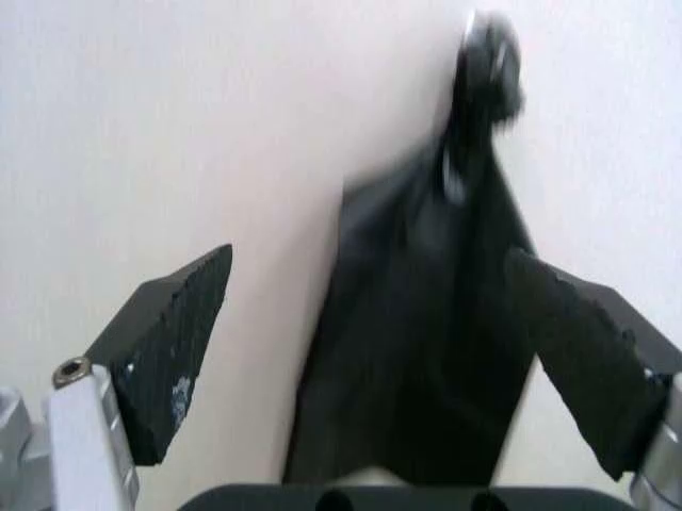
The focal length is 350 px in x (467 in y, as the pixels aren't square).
Quick one: depth of the spot at (637, 191)?
Answer: 0.494 m
Estimate how far the spot at (494, 72) lies from the spot at (350, 348) in the physical scene.
Answer: 0.265 m
whether the spot at (467, 379) is farther from the viewer than the spot at (494, 72)
Write 1 for yes and 0 for no.
Answer: 1
